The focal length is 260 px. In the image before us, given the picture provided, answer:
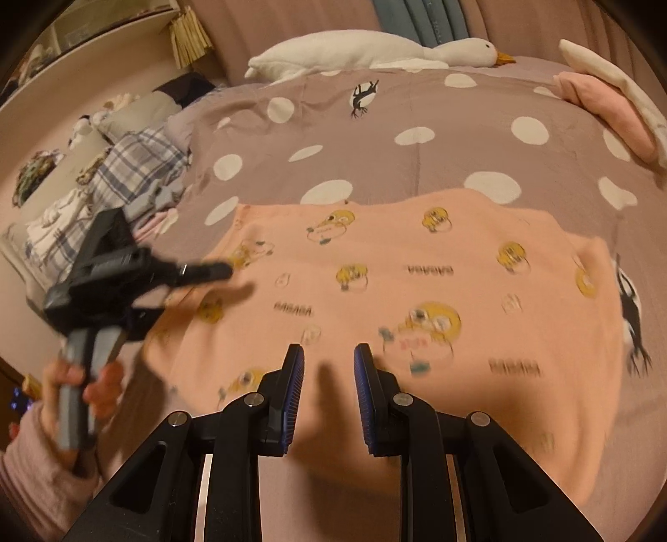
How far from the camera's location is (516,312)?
0.113 m

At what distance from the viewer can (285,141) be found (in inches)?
18.11

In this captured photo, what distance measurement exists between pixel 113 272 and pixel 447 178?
1.043 ft

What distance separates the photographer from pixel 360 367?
4.04 inches

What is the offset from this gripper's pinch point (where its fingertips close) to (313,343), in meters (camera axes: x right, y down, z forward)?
(-0.013, -0.001, 0.028)

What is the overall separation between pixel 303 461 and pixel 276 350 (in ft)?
0.242

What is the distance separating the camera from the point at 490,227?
0.498 feet

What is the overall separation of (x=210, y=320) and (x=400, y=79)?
523 millimetres

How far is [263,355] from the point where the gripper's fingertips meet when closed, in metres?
0.058

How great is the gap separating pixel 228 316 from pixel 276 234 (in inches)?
3.91

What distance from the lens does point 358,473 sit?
0.336 feet

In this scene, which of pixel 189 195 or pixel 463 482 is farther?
pixel 189 195

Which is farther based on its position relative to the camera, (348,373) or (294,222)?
(294,222)

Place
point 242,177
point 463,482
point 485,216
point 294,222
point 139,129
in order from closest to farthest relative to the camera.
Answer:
point 463,482, point 485,216, point 294,222, point 242,177, point 139,129

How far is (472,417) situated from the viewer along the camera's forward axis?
0.067 m

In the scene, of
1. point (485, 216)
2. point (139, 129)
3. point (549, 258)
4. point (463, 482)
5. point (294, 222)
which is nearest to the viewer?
point (463, 482)

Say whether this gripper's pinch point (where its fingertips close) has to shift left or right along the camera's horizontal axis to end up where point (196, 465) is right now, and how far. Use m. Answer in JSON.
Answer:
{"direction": "left", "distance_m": 0.043}

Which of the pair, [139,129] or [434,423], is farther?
[139,129]

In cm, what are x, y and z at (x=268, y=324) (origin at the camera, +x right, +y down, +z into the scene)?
(-4.5, 2.7, 17.6)

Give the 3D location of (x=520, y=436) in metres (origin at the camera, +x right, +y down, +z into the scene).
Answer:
(0.088, 0.070, 0.080)

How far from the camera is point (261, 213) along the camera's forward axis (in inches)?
11.24

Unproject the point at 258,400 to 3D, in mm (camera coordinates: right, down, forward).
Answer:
(-25, 38, 77)

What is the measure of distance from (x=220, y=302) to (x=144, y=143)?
0.983 metres

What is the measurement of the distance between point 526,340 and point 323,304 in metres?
0.129

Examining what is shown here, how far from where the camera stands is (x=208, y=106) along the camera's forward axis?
515mm

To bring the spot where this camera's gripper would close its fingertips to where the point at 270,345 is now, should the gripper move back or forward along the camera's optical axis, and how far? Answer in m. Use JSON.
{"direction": "forward", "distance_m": 0.035}

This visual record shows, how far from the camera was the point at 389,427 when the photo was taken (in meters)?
0.071
